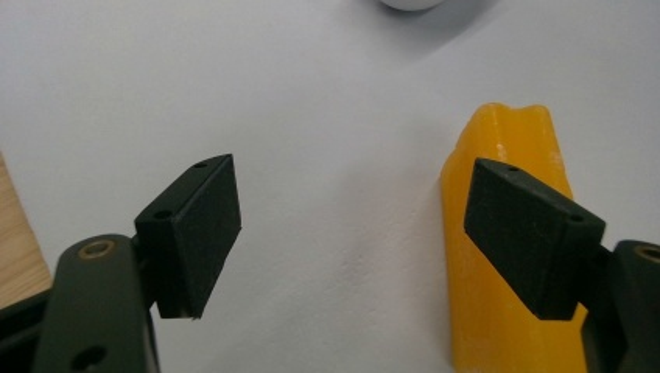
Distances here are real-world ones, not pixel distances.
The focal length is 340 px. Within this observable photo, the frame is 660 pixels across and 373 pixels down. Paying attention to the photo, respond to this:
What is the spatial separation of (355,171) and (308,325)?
91 millimetres

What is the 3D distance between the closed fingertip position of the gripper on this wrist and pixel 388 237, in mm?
91

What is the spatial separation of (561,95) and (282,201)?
20.4cm

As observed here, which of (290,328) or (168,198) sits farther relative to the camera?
(290,328)

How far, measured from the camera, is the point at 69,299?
57 millimetres

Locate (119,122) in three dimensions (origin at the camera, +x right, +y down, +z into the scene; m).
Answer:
(-0.138, -0.042, 0.219)

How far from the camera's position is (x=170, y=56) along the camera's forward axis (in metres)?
0.245

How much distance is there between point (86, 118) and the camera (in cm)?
22.0

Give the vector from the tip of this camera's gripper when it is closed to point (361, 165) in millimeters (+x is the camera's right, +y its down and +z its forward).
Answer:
(15, -8, 99)

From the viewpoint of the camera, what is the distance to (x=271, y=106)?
8.89 inches

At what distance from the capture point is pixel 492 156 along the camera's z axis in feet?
0.450

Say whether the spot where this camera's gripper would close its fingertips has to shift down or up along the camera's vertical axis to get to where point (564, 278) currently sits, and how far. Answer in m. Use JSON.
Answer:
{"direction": "down", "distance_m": 0.025}

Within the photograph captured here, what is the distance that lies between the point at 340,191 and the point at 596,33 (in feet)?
0.784

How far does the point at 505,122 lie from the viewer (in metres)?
0.141

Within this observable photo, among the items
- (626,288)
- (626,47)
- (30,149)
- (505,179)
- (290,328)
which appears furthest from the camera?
(626,47)

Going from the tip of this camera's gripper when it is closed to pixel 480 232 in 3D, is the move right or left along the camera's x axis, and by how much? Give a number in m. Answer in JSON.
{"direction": "right", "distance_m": 0.039}

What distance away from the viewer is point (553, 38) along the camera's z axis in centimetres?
25.5

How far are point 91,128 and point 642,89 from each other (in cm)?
37.5

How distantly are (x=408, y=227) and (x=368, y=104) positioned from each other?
89 millimetres

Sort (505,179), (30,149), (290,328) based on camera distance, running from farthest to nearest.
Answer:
(30,149), (290,328), (505,179)

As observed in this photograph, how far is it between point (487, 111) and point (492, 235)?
7.2cm

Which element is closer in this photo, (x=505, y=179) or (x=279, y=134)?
(x=505, y=179)

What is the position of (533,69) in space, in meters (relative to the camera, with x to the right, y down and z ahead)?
(0.146, -0.085, 0.242)

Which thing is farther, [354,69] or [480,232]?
[354,69]

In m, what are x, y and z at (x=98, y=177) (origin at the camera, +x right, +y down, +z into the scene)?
(-0.139, -0.005, 0.201)

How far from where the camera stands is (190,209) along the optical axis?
77 mm

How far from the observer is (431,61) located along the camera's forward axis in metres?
0.245
